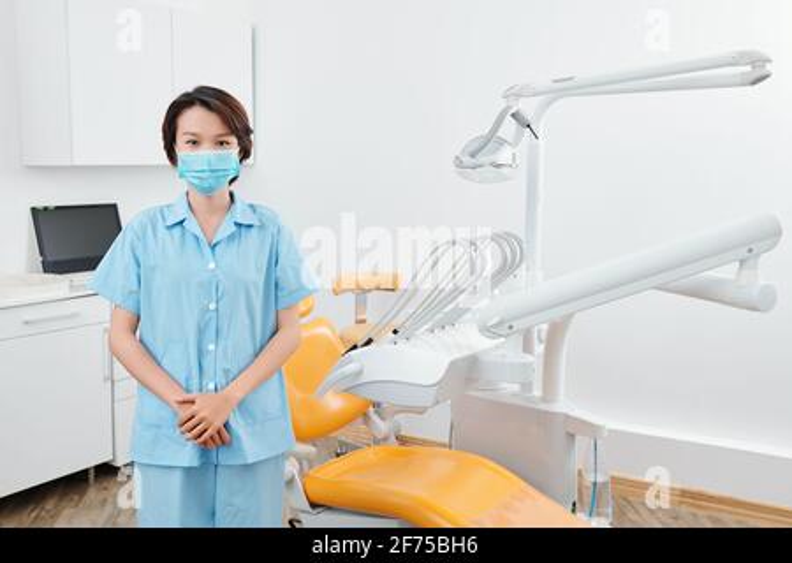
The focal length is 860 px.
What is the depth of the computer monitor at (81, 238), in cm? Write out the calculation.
Edges: (33, 228), (121, 228)
Real size ≈ 34.3 cm
Apparent size = 121 - 33 = 88 px
Depth = focal length · real size / apparent size = 860 · 34.3 / 88 = 335.2 cm
